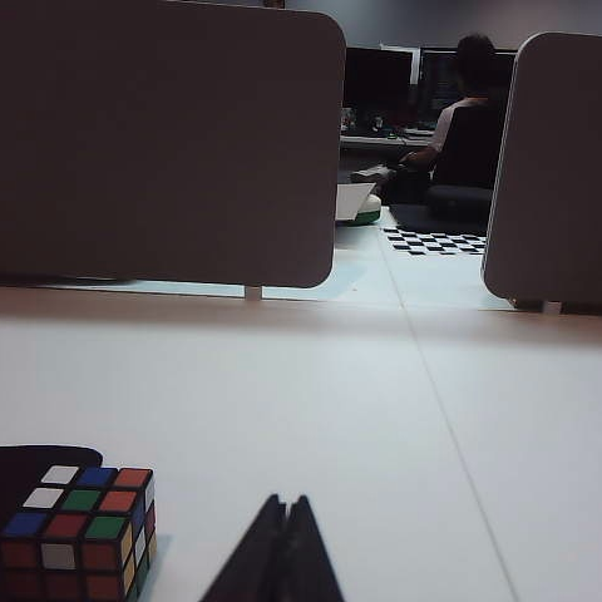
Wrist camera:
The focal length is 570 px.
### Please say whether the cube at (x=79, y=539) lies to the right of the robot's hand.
Nope

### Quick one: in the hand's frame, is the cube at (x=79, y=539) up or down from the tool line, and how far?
Down 0.155 m

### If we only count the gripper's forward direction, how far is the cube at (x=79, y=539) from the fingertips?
0.106 m

